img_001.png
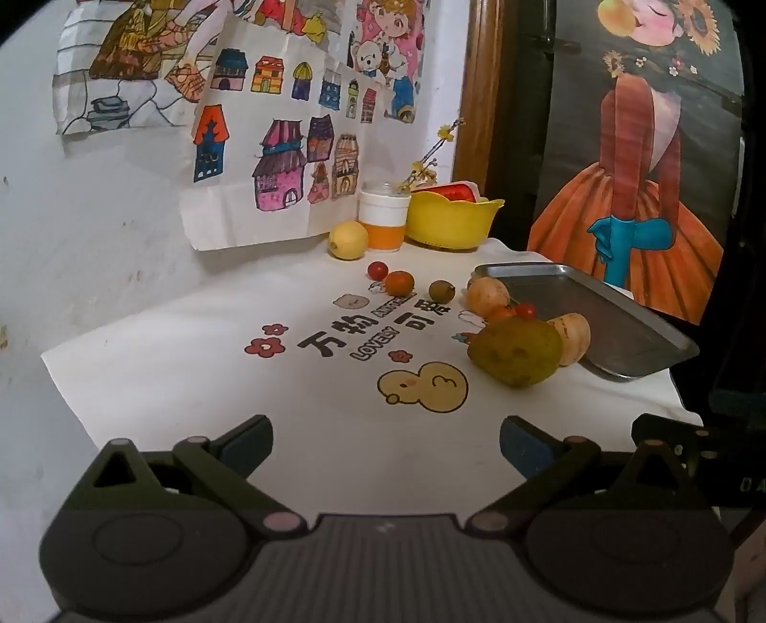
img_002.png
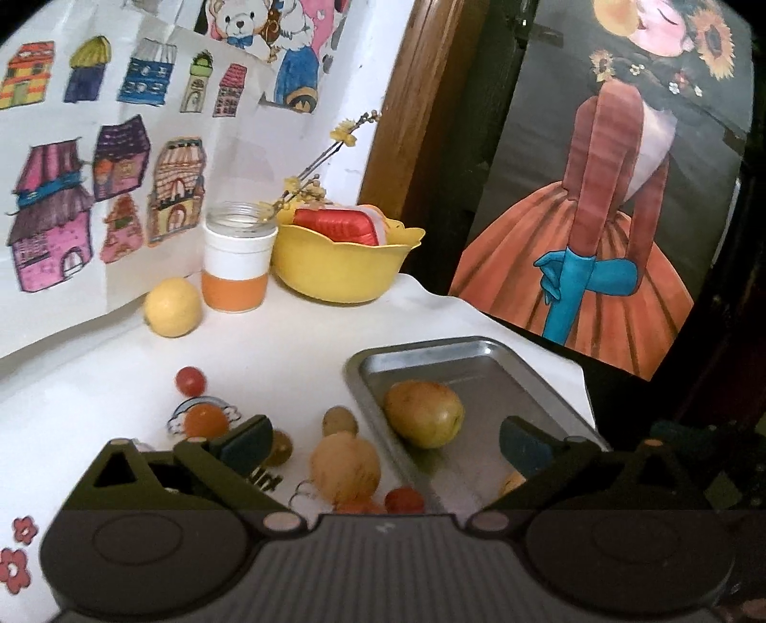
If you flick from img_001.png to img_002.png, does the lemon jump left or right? left
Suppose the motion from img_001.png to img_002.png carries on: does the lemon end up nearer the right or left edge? left
